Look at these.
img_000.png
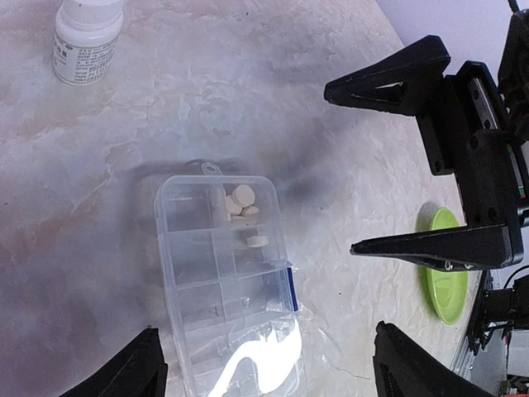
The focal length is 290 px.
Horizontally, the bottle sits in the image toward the left.
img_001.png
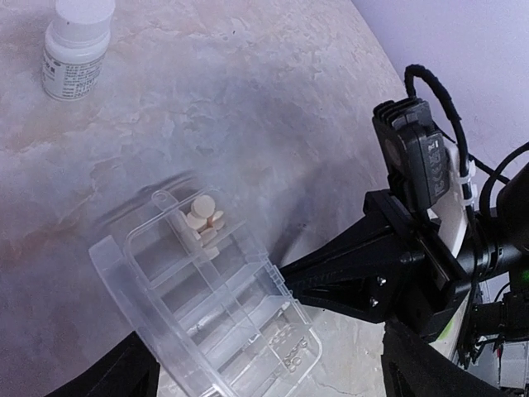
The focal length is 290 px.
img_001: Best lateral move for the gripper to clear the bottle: right.
